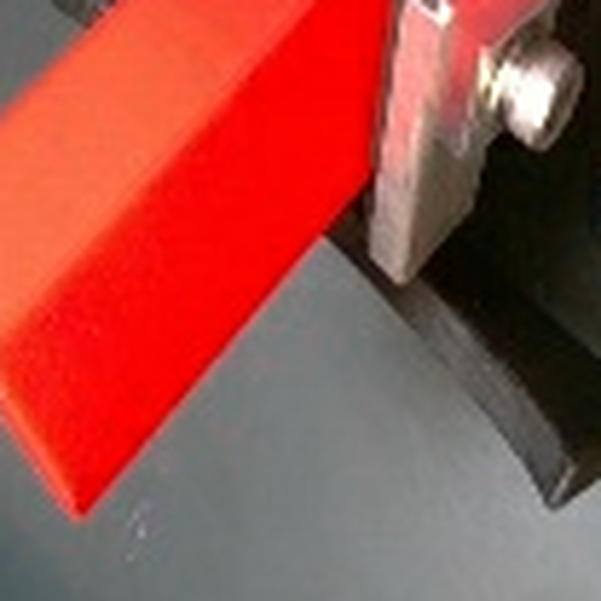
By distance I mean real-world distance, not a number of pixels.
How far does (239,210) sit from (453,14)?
33mm

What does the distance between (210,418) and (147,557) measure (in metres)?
0.04

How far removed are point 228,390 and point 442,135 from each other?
13.3 cm

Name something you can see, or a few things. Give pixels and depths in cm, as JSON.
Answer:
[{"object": "red hexagon bar", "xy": [193, 130], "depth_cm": 10.9}]

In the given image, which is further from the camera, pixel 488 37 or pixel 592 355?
pixel 592 355

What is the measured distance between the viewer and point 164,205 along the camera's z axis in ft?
0.35

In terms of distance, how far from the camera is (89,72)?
0.373ft

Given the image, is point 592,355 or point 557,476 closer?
point 557,476

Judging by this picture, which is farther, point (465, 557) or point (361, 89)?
point (465, 557)

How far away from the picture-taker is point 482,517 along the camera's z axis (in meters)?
0.21

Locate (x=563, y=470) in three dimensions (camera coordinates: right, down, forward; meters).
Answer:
(0.037, 0.018, 0.130)

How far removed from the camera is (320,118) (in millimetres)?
128

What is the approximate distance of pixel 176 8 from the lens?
0.12 meters

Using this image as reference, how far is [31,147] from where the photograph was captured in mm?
110

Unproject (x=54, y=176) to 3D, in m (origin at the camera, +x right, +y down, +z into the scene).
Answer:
(-0.030, -0.011, 0.108)

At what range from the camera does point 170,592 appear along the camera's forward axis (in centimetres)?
25.7

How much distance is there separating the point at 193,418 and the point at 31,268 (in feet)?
0.50

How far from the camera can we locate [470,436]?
21.3 centimetres
